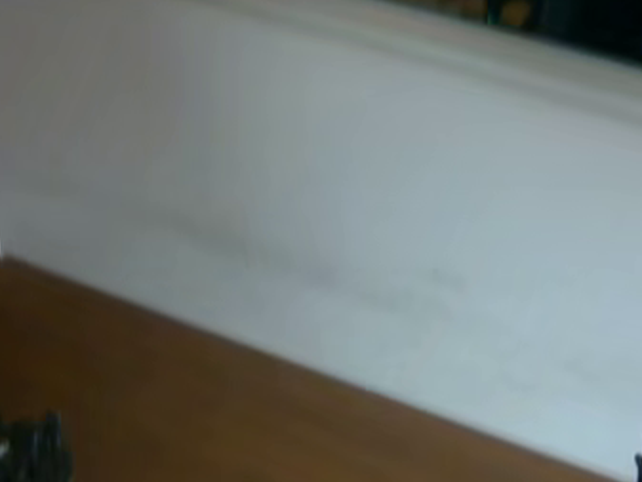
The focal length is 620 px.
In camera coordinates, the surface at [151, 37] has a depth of 22 in.
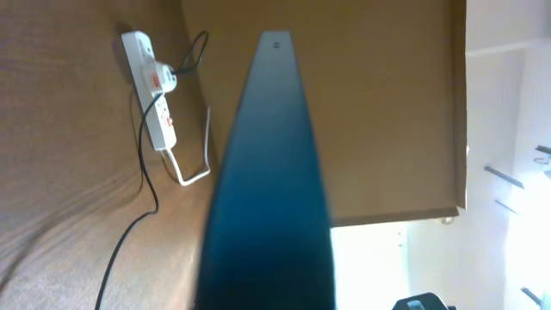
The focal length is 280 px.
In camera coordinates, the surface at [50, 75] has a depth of 12 in.
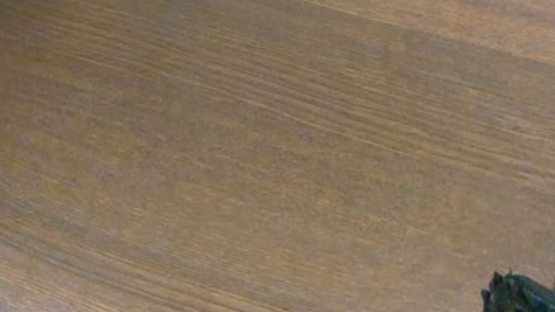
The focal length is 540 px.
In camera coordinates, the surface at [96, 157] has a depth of 17 in.
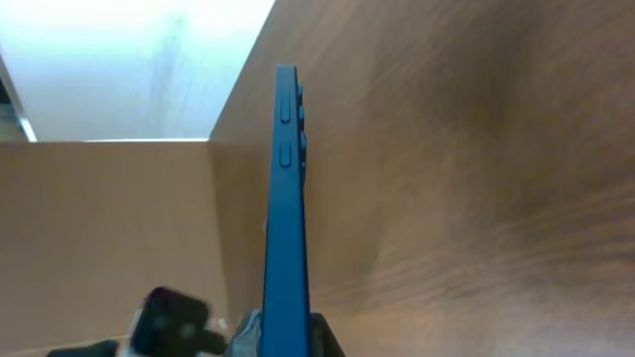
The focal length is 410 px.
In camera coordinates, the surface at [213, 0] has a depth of 22 in.
